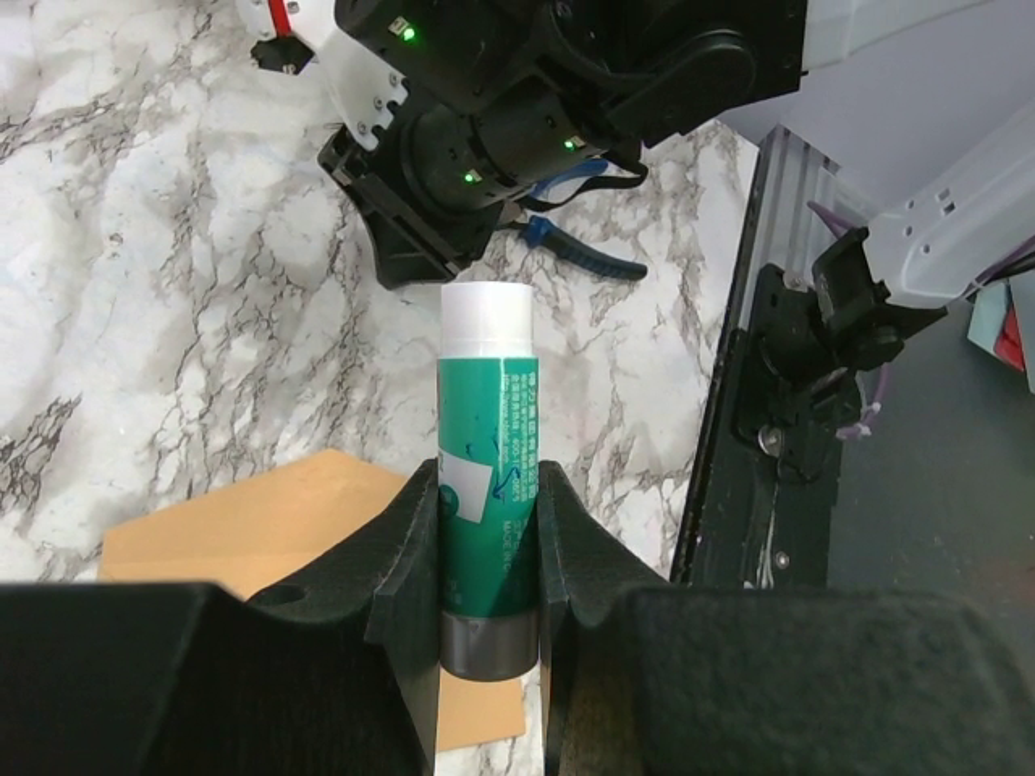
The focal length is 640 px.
Input: how wide is the green-and-white glue stick at pixel x=487, y=364, more than 2 inches? Answer yes or no.
Output: no
Input: The green-and-white glue stick at pixel x=487, y=364 — how long is it, in inches? No need to be exact. Say it as you would aloud.
Output: three inches
Input: How far is the green-and-white glue stick at pixel x=487, y=364 from me, looking through this camera, in inches? No need to be exact. Say it as you would aloud.
Output: four inches
